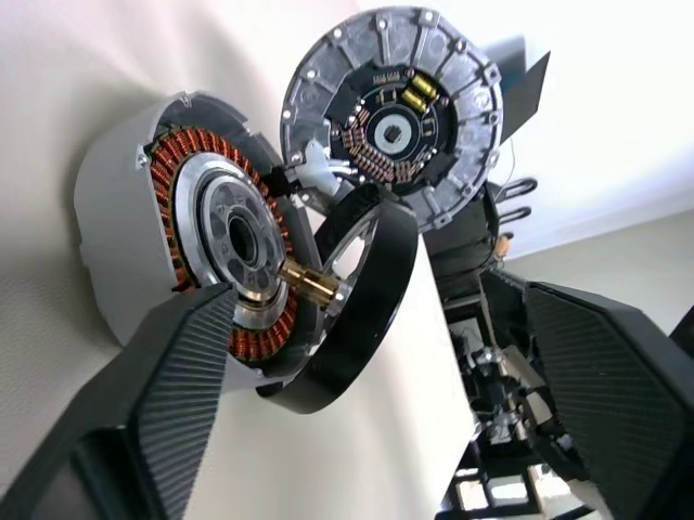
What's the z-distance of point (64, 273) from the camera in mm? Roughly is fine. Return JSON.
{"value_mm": 106}

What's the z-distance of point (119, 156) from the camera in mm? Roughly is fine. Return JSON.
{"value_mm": 103}

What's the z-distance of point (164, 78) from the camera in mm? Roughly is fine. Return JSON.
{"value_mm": 169}

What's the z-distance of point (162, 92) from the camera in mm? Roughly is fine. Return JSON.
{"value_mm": 165}

